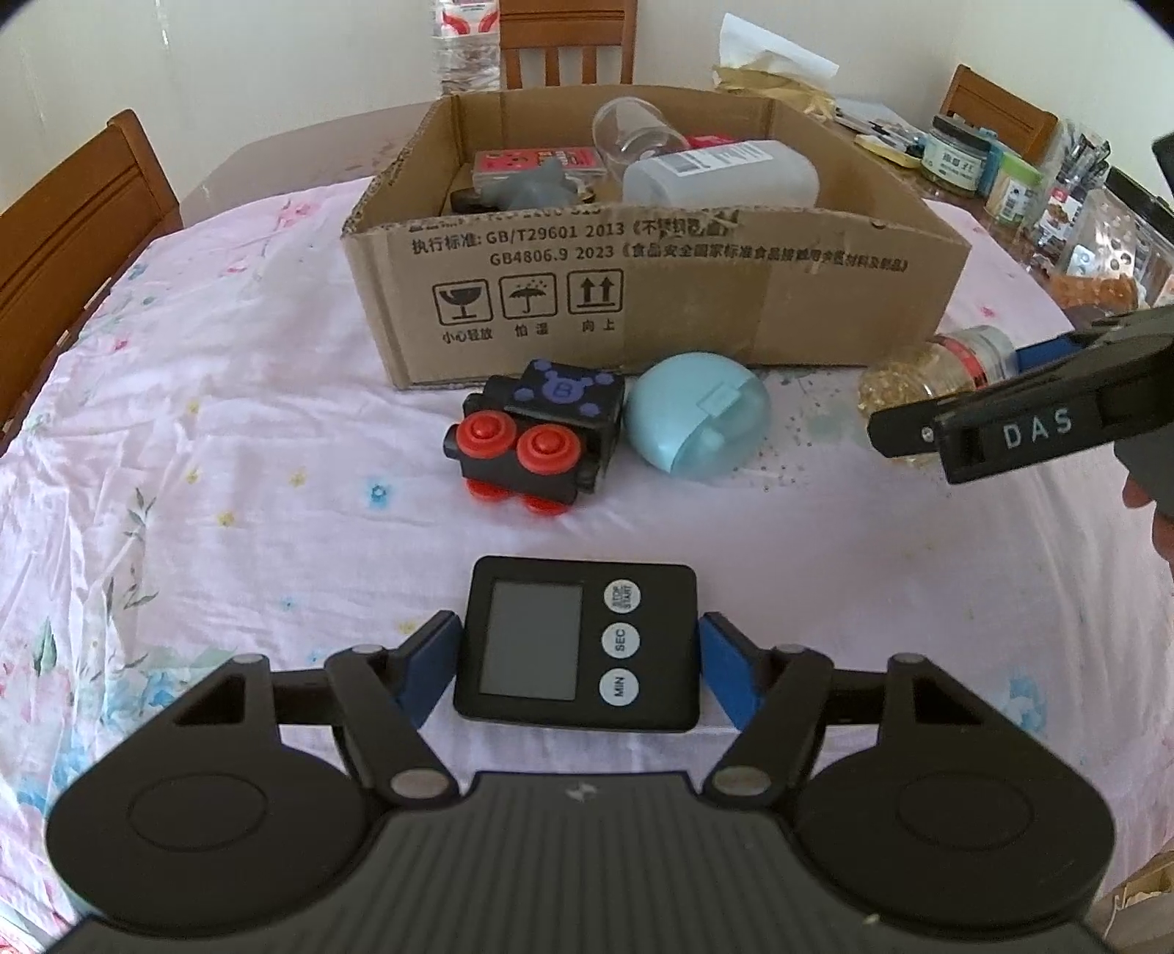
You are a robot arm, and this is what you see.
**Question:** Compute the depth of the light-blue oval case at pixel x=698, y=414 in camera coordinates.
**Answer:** about 18.4 cm

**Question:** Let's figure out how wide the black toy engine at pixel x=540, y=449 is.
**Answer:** about 5.0 cm

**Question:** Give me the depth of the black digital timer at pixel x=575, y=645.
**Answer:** about 14.6 cm

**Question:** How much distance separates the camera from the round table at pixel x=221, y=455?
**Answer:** about 19.7 cm

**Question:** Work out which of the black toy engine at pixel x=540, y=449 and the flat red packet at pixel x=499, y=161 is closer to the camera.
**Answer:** the black toy engine

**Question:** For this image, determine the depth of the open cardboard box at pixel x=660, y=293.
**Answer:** about 19.0 cm

